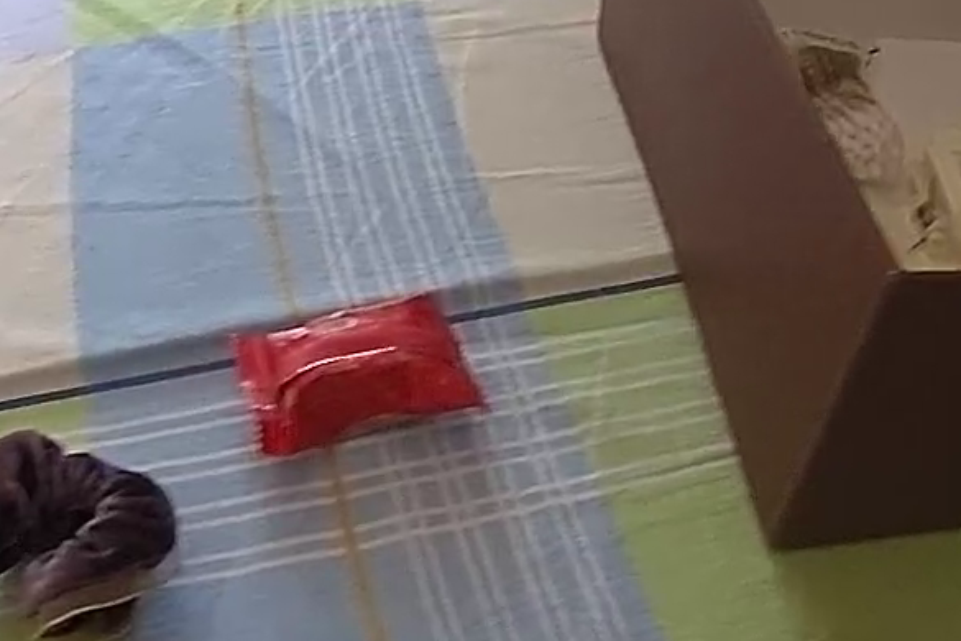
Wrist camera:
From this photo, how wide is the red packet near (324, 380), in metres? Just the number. 0.036
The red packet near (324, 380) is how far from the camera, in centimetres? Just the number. 35.8
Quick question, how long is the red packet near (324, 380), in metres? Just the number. 0.066
